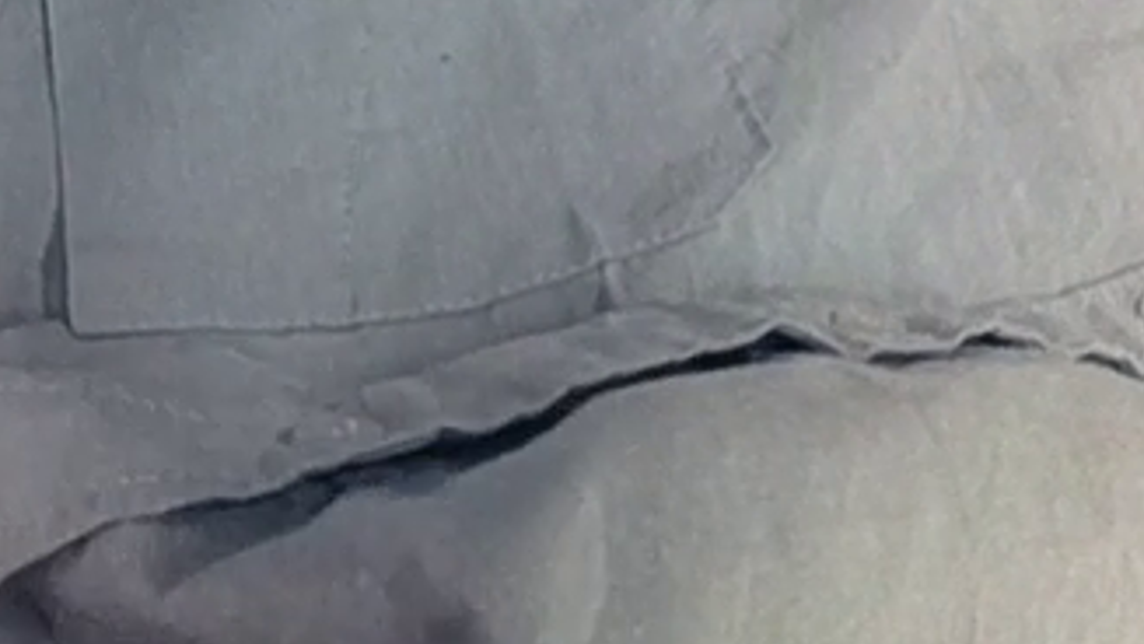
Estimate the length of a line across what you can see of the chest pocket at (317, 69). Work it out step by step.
Real size: about 12.4 cm
Endpoints: (56, 89), (715, 40)
Apparent size = sqrt((715 - 56)^2 + (89 - 40)^2) = 661 px
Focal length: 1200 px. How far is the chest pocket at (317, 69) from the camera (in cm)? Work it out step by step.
Depth = focal length * real size / apparent size = 1200 * 12.4 / 661 = 22.5 cm
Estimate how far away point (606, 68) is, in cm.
22.5
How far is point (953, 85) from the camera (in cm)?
23.8
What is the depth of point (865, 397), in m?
0.164
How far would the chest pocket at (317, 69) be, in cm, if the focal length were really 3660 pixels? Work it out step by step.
Depth = focal length * real size / apparent size = 3660 * 12.4 / 661 = 68.7 cm
